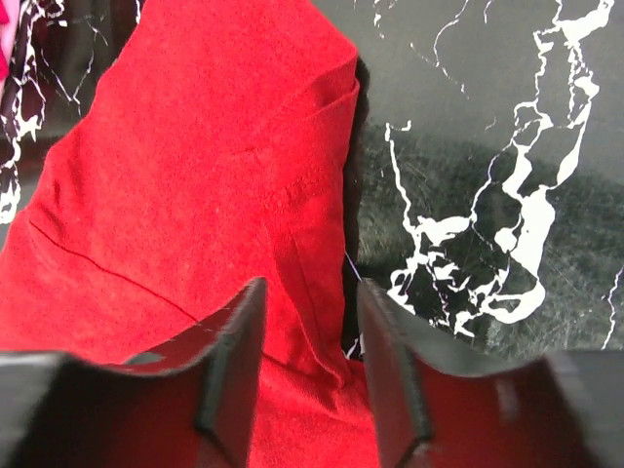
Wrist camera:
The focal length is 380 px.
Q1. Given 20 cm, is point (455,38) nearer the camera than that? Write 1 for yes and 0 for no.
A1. 1

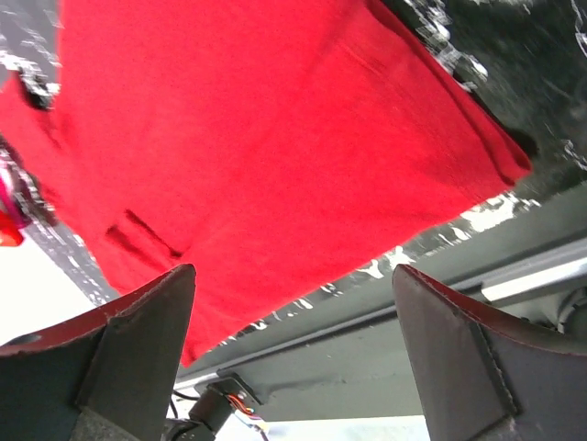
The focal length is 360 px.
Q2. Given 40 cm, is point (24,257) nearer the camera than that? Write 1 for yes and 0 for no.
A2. 0

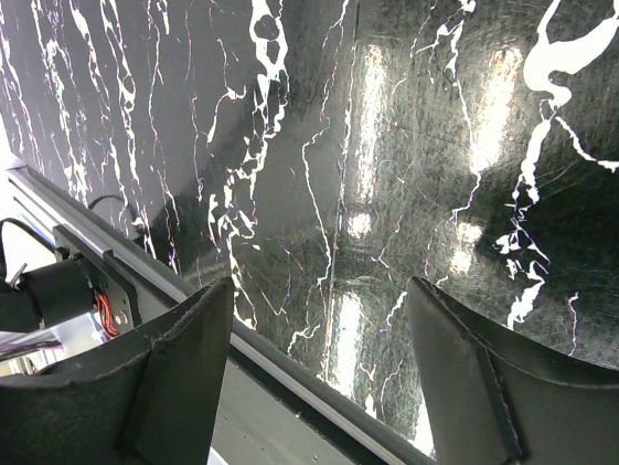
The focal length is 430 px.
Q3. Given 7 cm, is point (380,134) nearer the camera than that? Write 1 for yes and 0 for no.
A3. 0

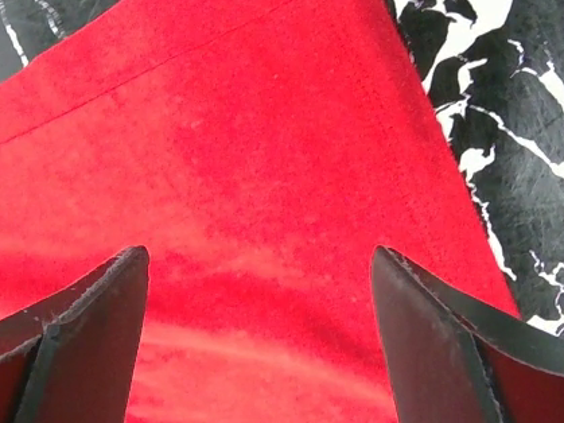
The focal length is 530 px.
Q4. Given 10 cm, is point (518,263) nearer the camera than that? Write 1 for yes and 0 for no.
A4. 0

